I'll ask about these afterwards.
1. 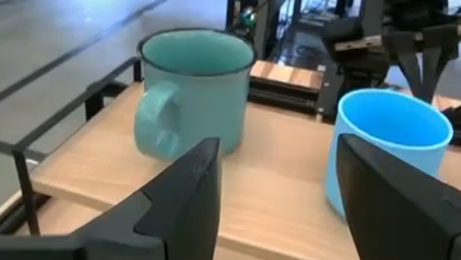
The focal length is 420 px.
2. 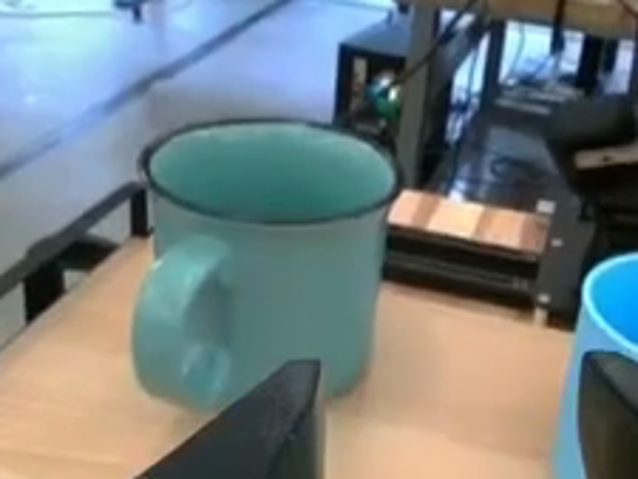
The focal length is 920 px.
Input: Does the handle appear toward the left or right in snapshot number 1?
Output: Left.
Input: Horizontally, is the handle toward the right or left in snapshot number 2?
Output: Left.
